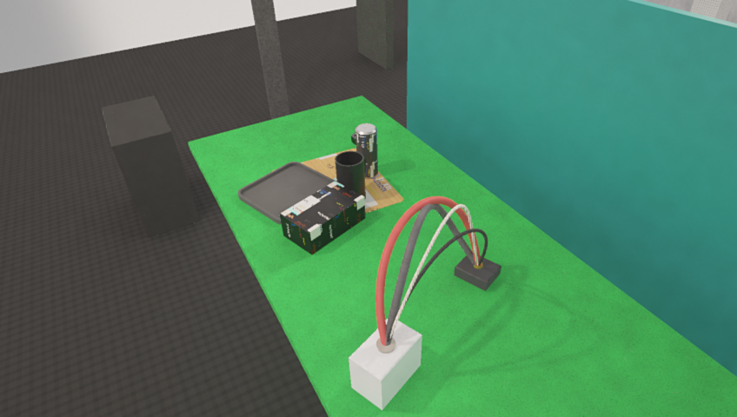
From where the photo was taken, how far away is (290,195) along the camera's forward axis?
1204mm

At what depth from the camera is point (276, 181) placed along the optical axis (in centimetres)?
125.5

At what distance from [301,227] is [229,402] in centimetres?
108.9

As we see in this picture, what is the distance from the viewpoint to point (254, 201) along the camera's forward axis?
3.900ft

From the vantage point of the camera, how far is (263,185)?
1.241m

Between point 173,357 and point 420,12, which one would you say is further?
point 173,357

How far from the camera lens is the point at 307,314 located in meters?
0.906

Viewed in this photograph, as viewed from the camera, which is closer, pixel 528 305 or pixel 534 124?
pixel 528 305

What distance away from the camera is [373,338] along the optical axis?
75.7cm

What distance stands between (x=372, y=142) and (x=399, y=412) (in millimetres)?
650

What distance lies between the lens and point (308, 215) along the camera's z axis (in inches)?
40.84

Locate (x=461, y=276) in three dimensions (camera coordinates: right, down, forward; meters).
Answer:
(0.183, 0.134, 0.955)

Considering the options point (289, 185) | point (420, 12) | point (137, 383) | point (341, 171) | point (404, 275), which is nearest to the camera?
point (404, 275)

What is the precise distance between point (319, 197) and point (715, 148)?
0.767 meters

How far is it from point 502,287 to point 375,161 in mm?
463

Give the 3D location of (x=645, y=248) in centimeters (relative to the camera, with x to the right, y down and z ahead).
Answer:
(60.9, 8.7, 107.3)

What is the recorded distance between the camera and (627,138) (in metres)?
1.025
